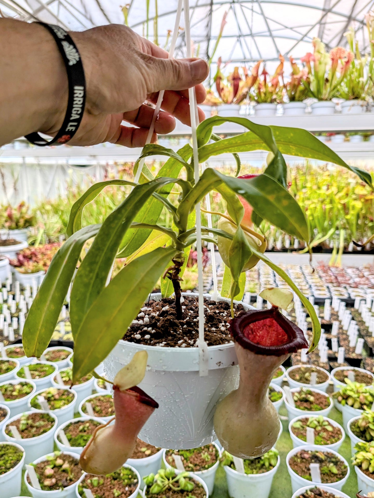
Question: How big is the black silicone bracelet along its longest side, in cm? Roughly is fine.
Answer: 7

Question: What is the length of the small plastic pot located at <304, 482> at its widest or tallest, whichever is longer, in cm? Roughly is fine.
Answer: 9

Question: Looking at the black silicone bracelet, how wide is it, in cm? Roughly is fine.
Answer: 1

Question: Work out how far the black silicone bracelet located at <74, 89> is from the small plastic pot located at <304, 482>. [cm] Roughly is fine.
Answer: 58

